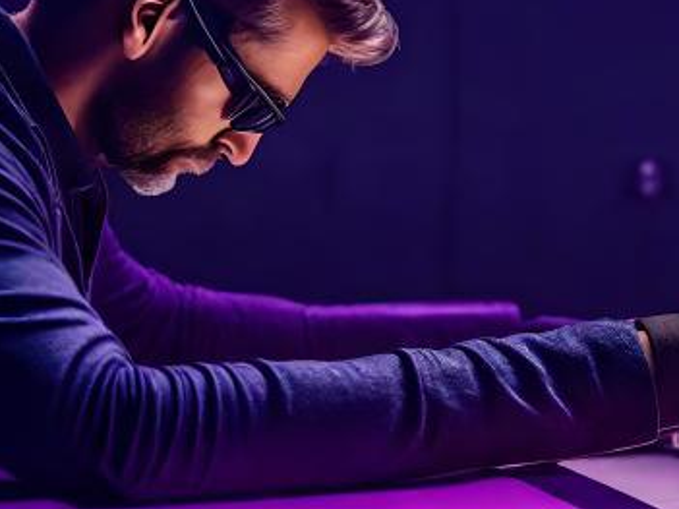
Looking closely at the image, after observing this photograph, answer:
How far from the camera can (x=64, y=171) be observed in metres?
1.52

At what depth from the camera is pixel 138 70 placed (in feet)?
5.09

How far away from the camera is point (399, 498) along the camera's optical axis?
4.22 feet

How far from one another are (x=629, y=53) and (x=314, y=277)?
118cm

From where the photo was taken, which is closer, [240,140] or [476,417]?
[476,417]

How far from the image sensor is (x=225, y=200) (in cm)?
411

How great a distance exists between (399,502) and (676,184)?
3.37 metres

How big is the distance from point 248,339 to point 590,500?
807 millimetres

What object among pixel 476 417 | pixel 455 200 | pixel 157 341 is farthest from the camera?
pixel 455 200

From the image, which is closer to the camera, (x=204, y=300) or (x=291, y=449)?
(x=291, y=449)

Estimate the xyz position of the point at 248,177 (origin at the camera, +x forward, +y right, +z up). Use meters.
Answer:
(4.12, -0.25, 0.21)

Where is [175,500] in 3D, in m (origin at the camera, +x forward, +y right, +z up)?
(1.25, -0.14, -0.20)

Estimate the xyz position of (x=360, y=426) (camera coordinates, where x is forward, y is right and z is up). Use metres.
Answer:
(1.11, 0.02, -0.13)

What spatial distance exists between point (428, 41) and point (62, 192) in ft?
9.27

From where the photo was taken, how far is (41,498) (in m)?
1.27

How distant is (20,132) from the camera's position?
4.34ft

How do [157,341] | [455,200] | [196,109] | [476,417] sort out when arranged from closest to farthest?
[476,417] < [196,109] < [157,341] < [455,200]

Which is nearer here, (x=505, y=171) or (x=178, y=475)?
(x=178, y=475)

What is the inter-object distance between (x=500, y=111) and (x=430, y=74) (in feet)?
0.77

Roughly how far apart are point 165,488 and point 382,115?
124 inches

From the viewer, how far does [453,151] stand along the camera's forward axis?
4.29 m

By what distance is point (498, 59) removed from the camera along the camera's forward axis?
4.31 m

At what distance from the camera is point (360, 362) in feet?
3.74
